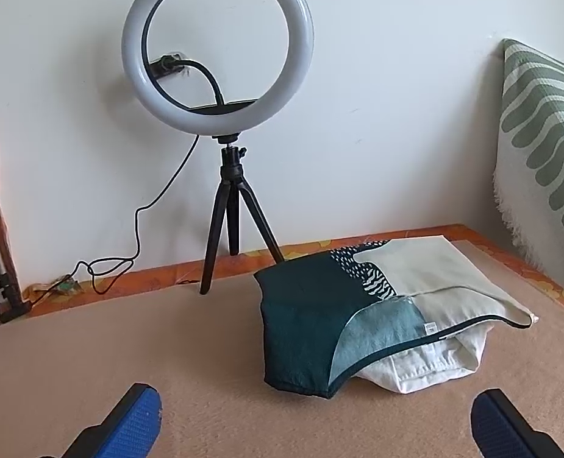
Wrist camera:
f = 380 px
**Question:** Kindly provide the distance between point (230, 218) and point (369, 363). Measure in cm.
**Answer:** 34.0 centimetres or so.

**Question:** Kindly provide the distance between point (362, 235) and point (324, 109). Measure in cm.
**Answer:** 24.2 centimetres or so.

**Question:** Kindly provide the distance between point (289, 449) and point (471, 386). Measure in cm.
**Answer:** 17.4 centimetres or so.

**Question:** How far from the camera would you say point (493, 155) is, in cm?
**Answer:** Maybe 69.2 centimetres.

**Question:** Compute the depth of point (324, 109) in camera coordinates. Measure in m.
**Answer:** It's roughly 0.596 metres from the lens.

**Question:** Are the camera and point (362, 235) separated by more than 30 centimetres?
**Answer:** yes

